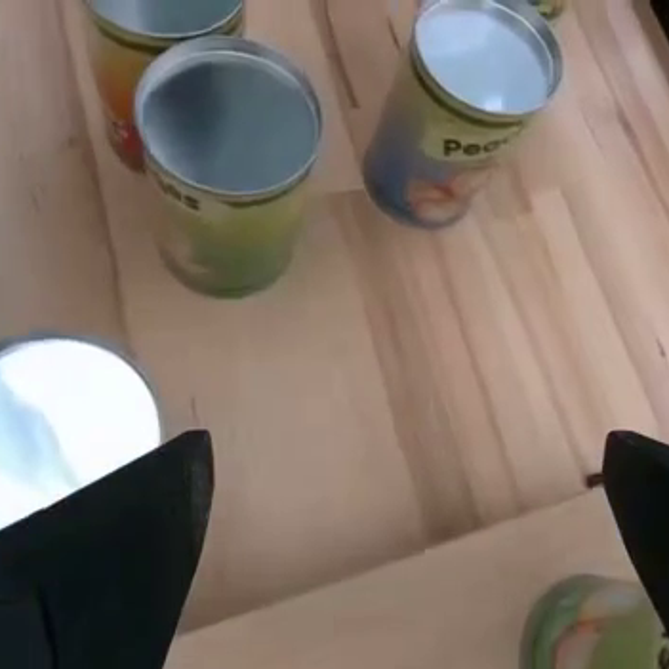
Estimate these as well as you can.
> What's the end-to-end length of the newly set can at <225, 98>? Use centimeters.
I'd guess 10.9 cm.
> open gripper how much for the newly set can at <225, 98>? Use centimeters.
I'd estimate 6.1 cm.
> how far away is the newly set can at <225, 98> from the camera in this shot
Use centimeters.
Depth: 22.9 cm.
